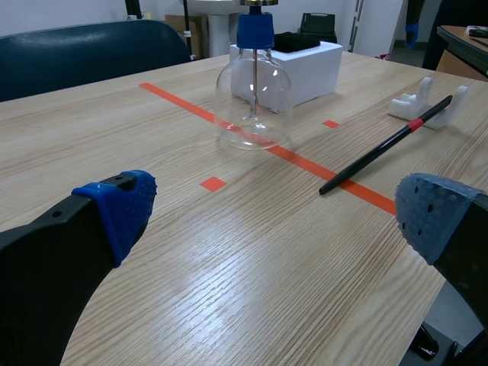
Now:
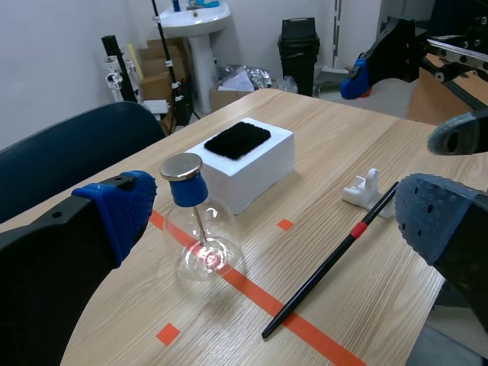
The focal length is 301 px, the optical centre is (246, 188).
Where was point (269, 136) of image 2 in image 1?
[319, 44]
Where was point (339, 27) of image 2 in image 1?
[357, 28]
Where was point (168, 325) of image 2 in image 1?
[212, 178]
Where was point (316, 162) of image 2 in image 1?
[357, 89]
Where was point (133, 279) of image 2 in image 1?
[171, 144]
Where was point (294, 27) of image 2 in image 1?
[314, 21]
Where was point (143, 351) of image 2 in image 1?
[186, 193]
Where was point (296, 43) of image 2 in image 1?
[315, 36]
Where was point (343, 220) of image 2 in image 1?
[391, 127]
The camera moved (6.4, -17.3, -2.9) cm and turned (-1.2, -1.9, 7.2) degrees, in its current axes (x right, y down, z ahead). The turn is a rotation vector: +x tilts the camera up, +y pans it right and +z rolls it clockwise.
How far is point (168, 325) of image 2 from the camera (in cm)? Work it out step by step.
Same point in image 1: (212, 178)
Lens distortion: small
With the camera's turn undone = (212, 178) rotated by (1.2, 1.9, -7.2) degrees = (221, 175)
Shift in y = 175 - 325 = -150 px
Pixels from centre = 175 - 188 = -13 px
Depth = (focal length · move down - pixels from centre · move ahead) / shift = (301 · (-17.3) - (-13) · (-2.9)) / (-150) = (-5207.3 - 37.7) / (-150) = -5245 / (-150) = 35.0 cm
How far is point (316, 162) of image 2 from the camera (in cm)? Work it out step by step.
Same point in image 1: (357, 89)
Lens distortion: small
With the camera's turn undone = (357, 89) rotated by (1.2, 1.9, -7.2) degrees = (355, 67)
Shift in y = 67 - 162 = -95 px
Pixels from centre = 67 - 188 = -121 px
Depth = (focal length · move down - pixels from centre · move ahead) / shift = (301 · (-17.3) - (-121) · (-2.9)) / (-95) = (-5207.3 - 350.9) / (-95) = -5558.2 / (-95) = 58.5 cm
